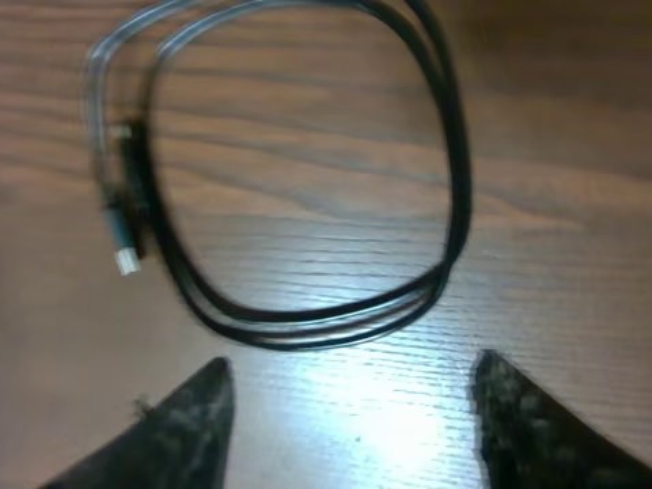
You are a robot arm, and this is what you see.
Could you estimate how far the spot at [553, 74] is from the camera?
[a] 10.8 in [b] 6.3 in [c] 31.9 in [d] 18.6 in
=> [b] 6.3 in
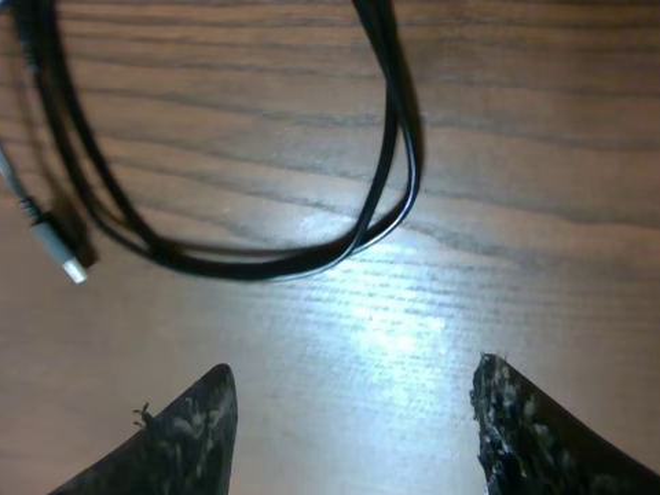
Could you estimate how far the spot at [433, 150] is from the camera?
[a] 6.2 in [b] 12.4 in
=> [a] 6.2 in
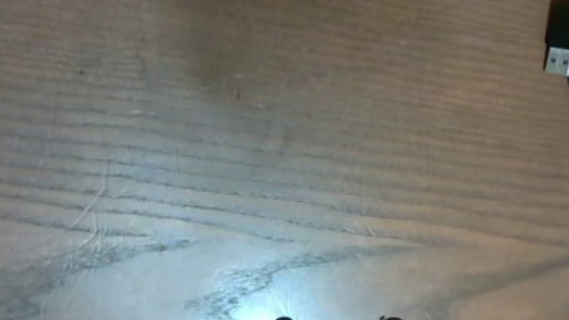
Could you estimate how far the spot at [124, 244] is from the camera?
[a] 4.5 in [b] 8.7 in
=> [b] 8.7 in
